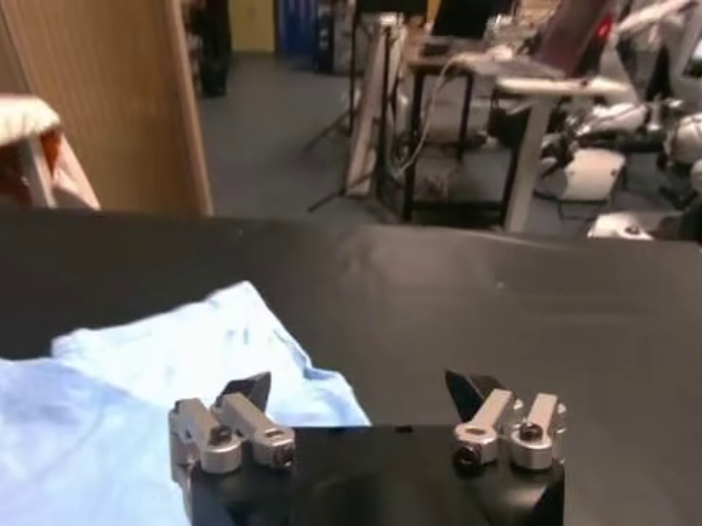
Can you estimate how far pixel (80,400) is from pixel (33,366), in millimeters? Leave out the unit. 52
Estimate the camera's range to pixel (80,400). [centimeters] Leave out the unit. 30.7
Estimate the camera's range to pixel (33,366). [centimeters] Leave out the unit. 32.5
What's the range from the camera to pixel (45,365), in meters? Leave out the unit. 0.326
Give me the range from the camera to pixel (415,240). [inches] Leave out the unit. 20.2
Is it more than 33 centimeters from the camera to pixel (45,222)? Yes.
